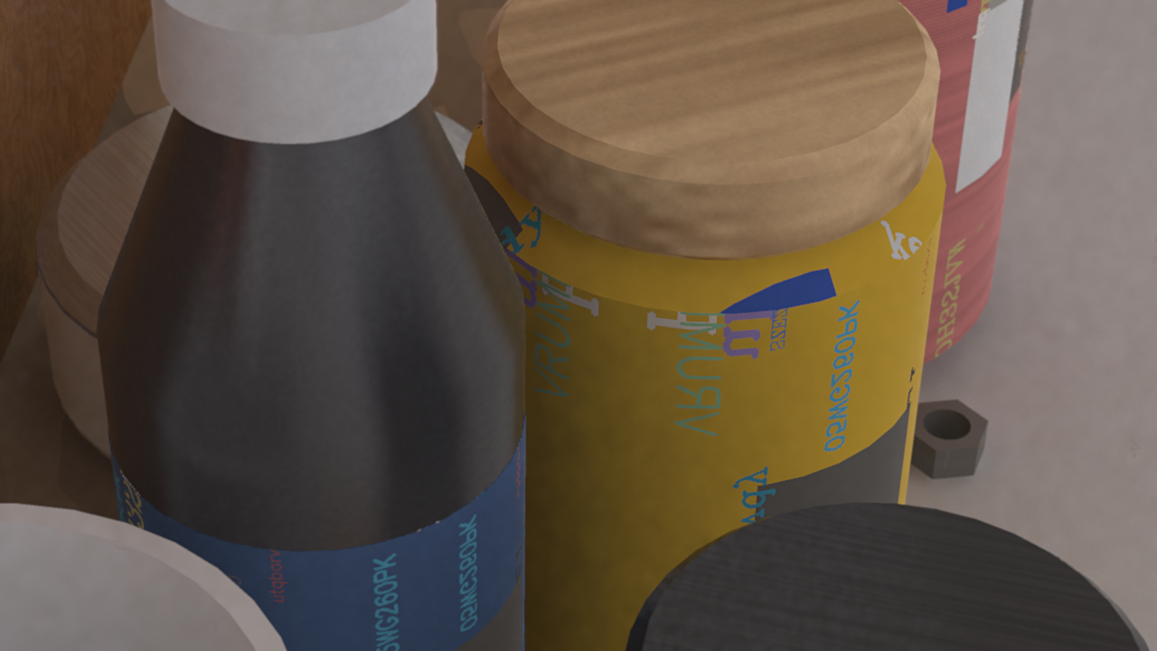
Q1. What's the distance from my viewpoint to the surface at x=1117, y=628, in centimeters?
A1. around 26.6 centimeters

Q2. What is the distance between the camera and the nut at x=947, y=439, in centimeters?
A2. around 44.5 centimeters

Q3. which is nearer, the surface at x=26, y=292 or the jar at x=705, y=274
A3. the jar at x=705, y=274

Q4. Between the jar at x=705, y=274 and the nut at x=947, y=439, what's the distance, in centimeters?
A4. around 13.4 centimeters

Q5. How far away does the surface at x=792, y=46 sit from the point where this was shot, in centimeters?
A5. around 33.6 centimeters

